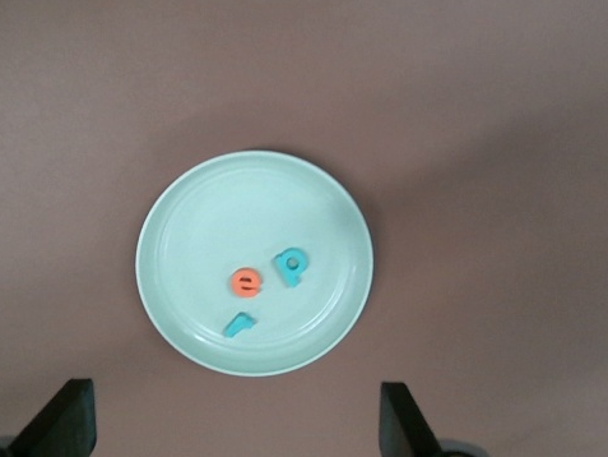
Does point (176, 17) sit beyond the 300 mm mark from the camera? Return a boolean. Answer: true
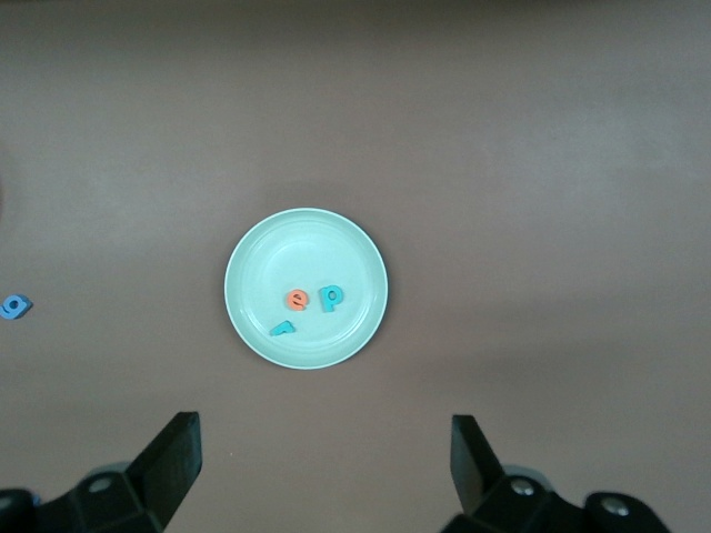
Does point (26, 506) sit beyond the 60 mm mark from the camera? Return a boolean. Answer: true
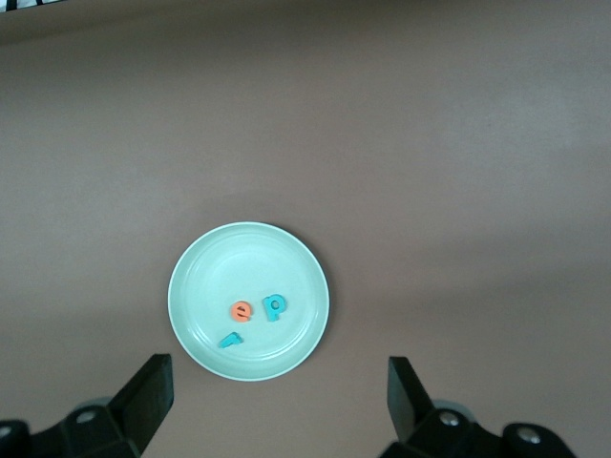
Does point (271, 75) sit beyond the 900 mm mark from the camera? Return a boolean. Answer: false
